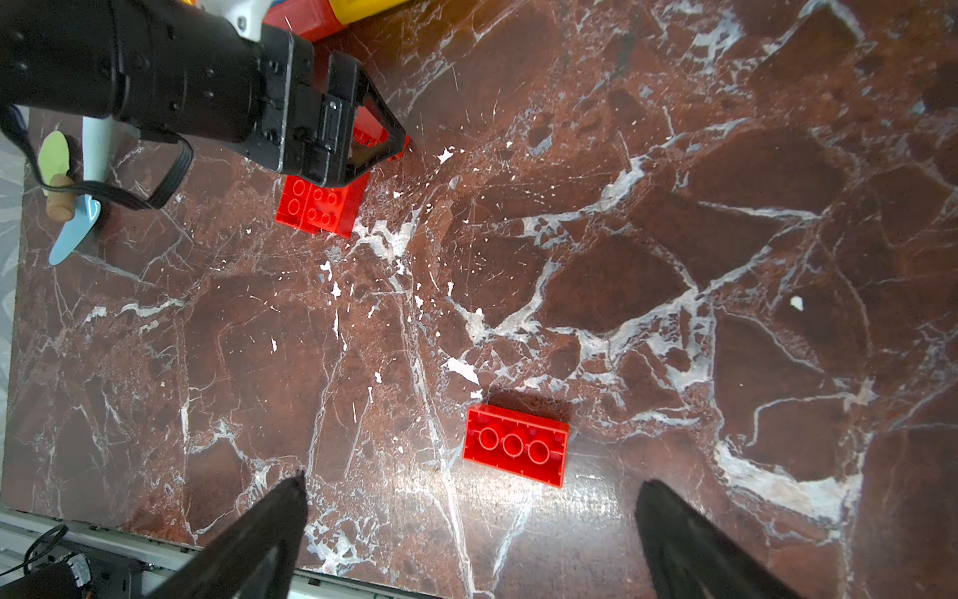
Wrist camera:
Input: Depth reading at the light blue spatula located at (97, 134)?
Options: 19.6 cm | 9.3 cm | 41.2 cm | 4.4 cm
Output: 41.2 cm
